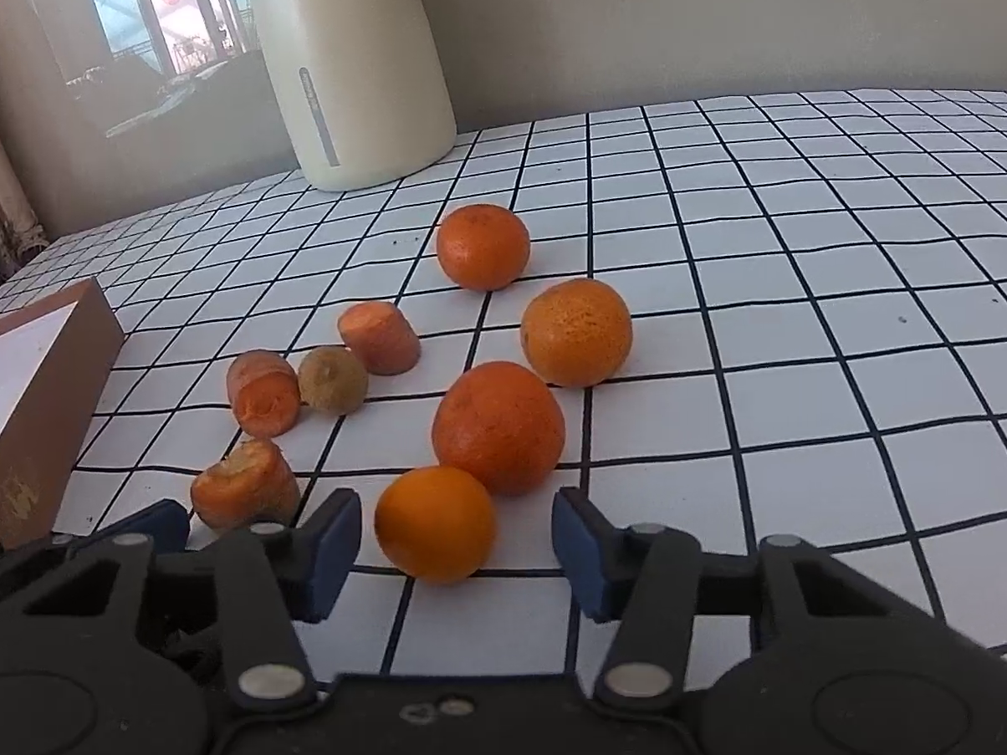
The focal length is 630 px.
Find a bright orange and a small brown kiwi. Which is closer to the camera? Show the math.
Bright orange: pixel (498, 428), depth ≈ 16.8 cm
Small brown kiwi: pixel (335, 382), depth ≈ 22.8 cm
Compare the depths: 16.8 < 22.8
Answer: bright orange
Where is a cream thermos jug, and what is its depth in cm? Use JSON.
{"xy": [345, 32], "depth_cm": 39.7}
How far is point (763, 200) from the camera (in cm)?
30.2
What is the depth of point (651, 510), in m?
0.168
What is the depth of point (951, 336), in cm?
18.2
